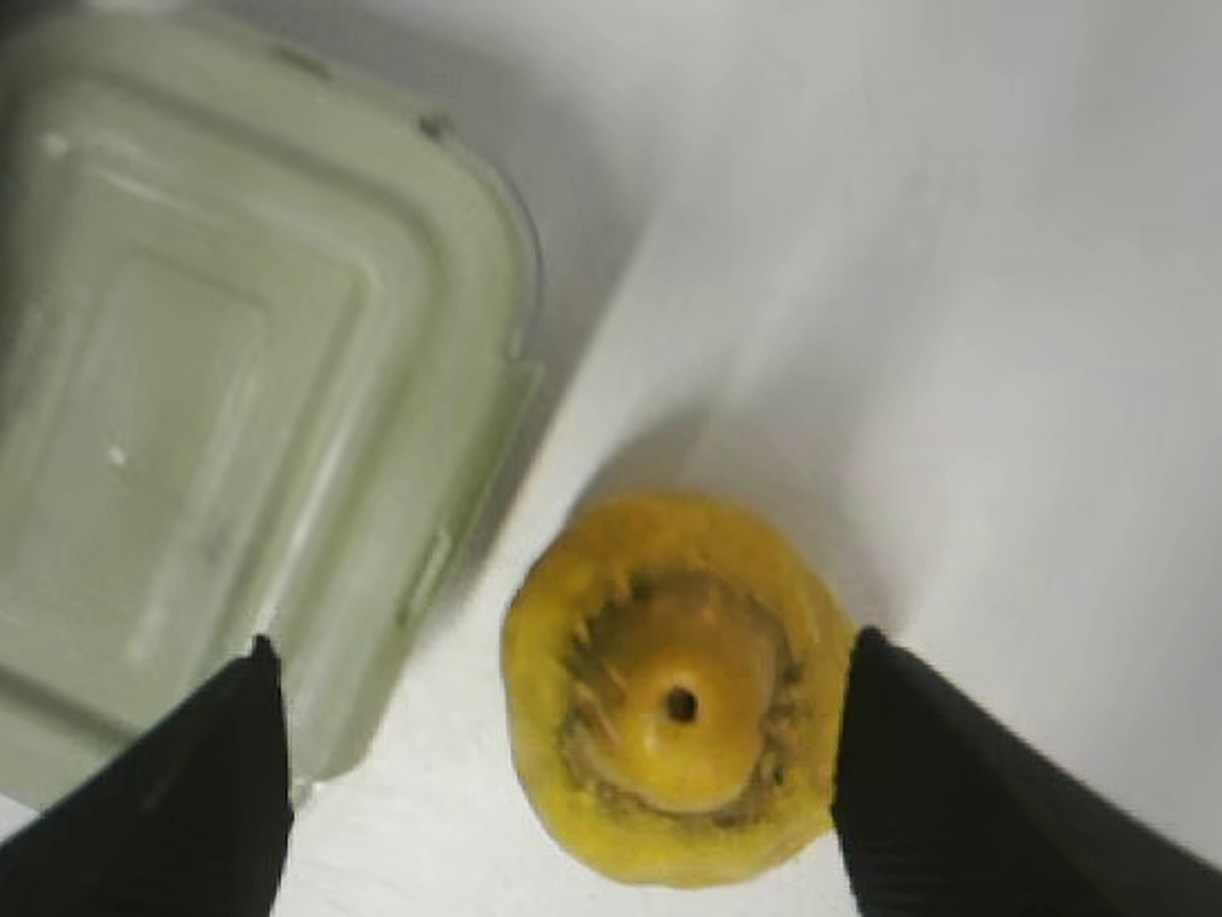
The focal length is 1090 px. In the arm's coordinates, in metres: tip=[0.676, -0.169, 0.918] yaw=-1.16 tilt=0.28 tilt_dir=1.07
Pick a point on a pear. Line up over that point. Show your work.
Pear: pixel (679, 681)
Where the gripper would land: (610, 597)
Gap right in the image ≈ 0.012 m
Gap up in the image ≈ -0.005 m
Image right, in the arm's axes = (cos(yaw), sin(yaw)) = (cos(-1.16), sin(-1.16)) = (0.399, -0.917)
Image up, in the arm's axes = (-sin(yaw), cos(yaw)) = (0.917, 0.399)
Move = gap right × image right + gap up × image up = 0.012 × (0.399, -0.917) + (-0.005) × (0.917, 0.399) = (0.000, -0.013) m
Goal = tip + move = (0.676, -0.169) + (0.000, -0.013) = (0.676, -0.182) m
Length of the move = √(0.000² + (-0.013)²) = 0.013 m
Already lined up (within 0.02 m)? 0.013 < 0.02, so yes
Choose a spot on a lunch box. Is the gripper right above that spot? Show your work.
Lunch box: pixel (146, 447)
Where the gripper would land: (610, 597)
Gap right in the image ≈ -0.076 m
Gap up in the image ≈ 0.021 m
Image right, in the arm's axes = (cos(yaw), sin(yaw)) = (cos(-1.16), sin(-1.16)) = (0.399, -0.917)
Image up, in the arm's axes = (-sin(yaw), cos(yaw)) = (0.917, 0.399)
Move = gap right × image right + gap up × image up = -0.076 × (0.399, -0.917) + 0.021 × (0.917, 0.399) = (-0.011, 0.078) m
Goal = tip + move = (0.676, -0.169) + (-0.011, 0.078) = (0.665, -0.091) m
Length of the move = √((-0.011)² + 0.078²) = 0.079 m
Lined up (within 0.02 m)? 0.079 ≥ 0.02, so no
